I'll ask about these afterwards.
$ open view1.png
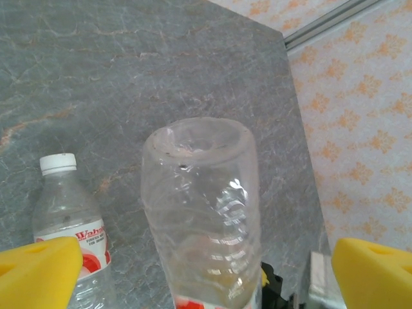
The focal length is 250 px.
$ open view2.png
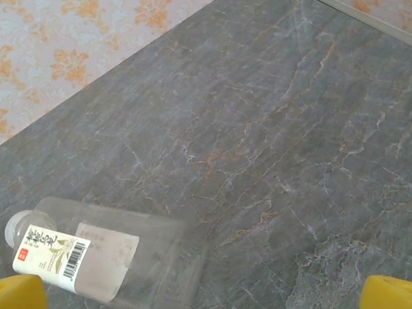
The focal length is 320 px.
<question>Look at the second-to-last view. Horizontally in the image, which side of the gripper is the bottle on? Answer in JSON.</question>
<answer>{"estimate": "left"}</answer>
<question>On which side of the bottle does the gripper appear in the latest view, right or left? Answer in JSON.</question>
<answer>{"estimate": "right"}</answer>
